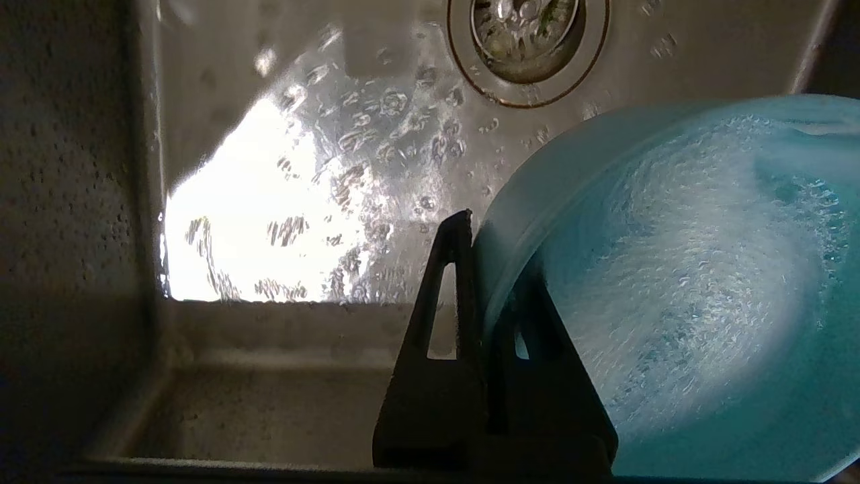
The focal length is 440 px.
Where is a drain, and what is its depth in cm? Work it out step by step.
Pixel: (527, 42)
Endpoints: (454, 53), (597, 53)
Size in the image = 597 − 454 = 143 px
True size ≈ 10.3 cm
Distance from the camera = focal length × true size / size in the image = 440 × 10.3 / 143 = 31.7 cm
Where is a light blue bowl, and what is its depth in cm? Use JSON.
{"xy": [676, 212], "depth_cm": 13.9}
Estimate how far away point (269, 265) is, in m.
0.304
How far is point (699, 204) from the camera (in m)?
0.136
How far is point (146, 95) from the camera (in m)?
0.255
